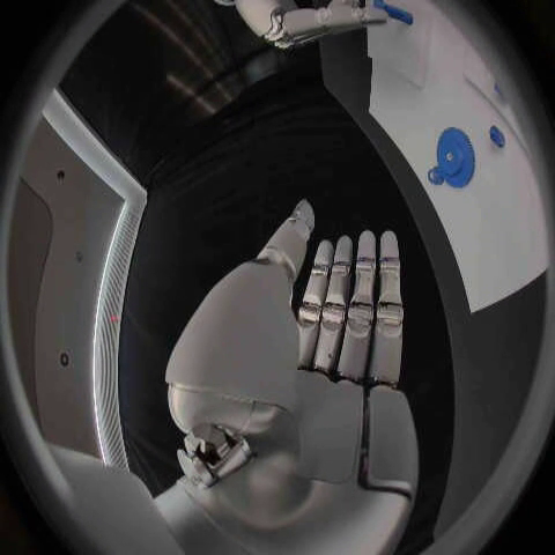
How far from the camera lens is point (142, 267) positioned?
1183 mm

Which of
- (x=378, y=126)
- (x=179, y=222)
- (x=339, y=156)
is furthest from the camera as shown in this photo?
(x=179, y=222)

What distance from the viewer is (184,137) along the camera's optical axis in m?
1.087

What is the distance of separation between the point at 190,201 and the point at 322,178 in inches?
40.47

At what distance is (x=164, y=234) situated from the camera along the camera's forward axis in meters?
1.154

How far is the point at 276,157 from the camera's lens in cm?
93.2

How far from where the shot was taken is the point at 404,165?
0.214 m

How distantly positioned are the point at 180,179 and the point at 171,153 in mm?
296

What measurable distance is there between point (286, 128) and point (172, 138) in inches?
42.55

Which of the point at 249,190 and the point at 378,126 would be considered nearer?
the point at 378,126

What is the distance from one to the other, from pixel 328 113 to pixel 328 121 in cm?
9.0

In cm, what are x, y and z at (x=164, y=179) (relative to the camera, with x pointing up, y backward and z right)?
(89.7, -137.0, -130.2)

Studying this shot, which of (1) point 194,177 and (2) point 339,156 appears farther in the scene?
(1) point 194,177

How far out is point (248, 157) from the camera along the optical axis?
1010mm

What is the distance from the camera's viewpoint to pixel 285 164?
902mm

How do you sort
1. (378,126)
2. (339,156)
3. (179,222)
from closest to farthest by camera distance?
1. (378,126)
2. (339,156)
3. (179,222)

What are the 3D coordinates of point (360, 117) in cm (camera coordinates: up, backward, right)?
(32.8, -28.8, 20.4)

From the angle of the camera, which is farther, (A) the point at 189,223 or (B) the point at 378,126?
(A) the point at 189,223

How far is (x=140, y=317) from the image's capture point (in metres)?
1.046

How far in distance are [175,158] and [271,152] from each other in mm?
1109

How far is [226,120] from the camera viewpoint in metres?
1.045

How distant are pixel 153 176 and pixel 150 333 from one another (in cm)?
144.4

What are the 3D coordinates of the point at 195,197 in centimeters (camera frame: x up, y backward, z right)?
(52.8, -110.5, -67.7)
